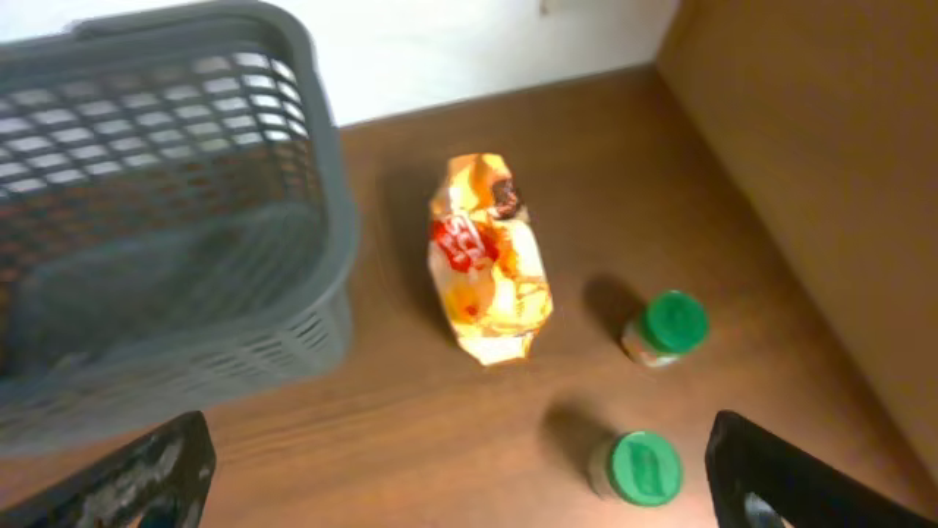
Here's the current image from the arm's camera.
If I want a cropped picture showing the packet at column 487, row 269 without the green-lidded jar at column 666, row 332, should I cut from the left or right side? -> right
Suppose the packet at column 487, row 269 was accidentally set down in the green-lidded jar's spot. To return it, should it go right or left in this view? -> left
